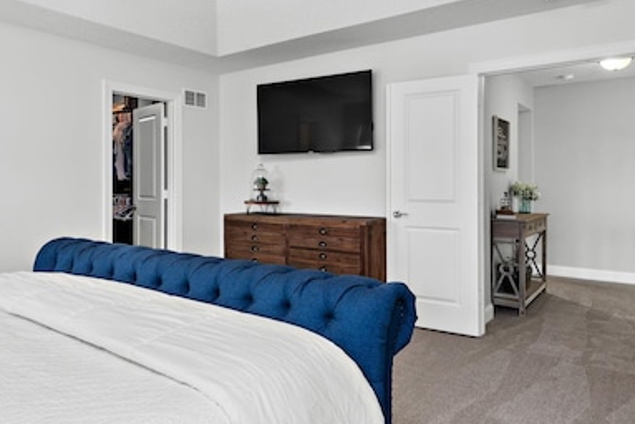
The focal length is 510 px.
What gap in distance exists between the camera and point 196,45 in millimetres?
4091

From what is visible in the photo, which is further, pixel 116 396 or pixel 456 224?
pixel 456 224

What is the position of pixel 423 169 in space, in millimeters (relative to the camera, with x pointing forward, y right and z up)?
(4018, 810, 336)

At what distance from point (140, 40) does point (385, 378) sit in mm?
3236

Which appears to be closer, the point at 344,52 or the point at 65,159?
the point at 65,159

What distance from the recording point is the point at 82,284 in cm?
196

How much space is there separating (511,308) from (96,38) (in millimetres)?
4137

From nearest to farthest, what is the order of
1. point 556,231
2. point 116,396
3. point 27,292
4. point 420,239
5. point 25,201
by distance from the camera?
point 116,396
point 27,292
point 25,201
point 420,239
point 556,231

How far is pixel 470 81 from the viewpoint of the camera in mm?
3775

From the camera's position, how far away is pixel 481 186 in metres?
3.87

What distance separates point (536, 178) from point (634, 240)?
1.22m

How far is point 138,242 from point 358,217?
7.46 feet

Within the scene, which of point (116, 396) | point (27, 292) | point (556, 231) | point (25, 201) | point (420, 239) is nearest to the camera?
point (116, 396)

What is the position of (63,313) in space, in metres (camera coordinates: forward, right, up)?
(1.60, -0.80, -0.32)

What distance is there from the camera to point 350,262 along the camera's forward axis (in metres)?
4.01

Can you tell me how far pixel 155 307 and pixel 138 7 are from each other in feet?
9.08

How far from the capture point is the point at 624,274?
6005 millimetres

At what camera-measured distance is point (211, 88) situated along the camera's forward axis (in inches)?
195

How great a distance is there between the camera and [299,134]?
456cm

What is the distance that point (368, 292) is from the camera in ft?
5.03

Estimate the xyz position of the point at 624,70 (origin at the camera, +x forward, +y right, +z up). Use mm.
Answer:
(5625, 3267, 1532)

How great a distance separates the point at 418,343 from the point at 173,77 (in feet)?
9.95

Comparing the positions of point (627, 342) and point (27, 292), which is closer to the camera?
point (27, 292)
